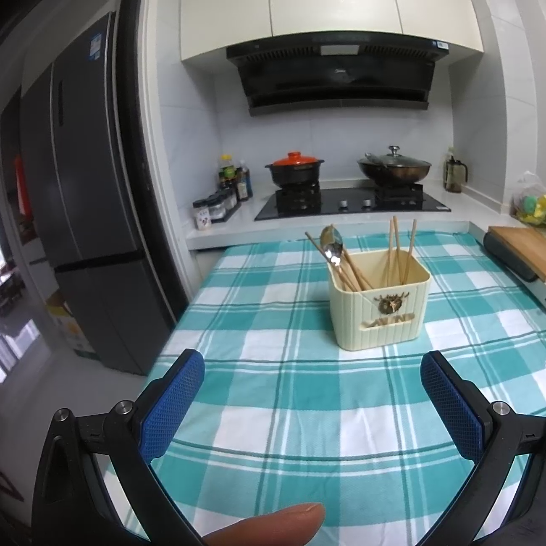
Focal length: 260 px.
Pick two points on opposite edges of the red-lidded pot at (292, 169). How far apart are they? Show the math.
Actual size ≈ 19.7 cm
Edges: (270, 171), (319, 165)
Apparent size = sqrt((319 - 270)^2 + (171 - 165)^2) = 49 px
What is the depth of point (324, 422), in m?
0.320
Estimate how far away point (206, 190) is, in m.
1.019
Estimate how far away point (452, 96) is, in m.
0.973
